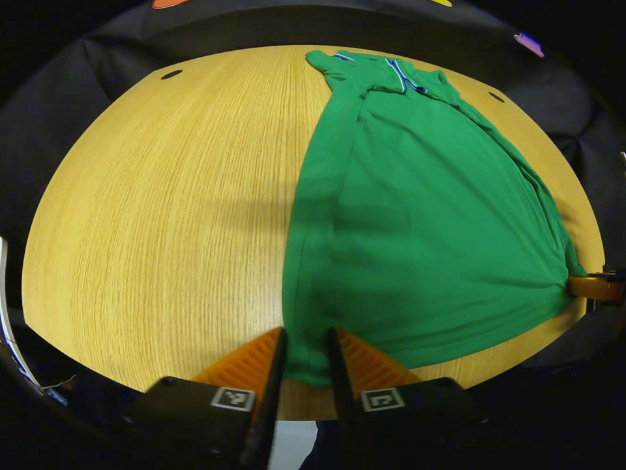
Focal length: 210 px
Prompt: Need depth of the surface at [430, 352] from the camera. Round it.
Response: 12 centimetres.

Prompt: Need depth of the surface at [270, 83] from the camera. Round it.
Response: 24 centimetres.

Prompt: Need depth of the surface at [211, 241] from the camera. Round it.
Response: 16 centimetres.

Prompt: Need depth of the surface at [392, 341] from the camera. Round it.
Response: 13 centimetres.

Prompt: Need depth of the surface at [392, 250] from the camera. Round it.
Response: 16 centimetres.

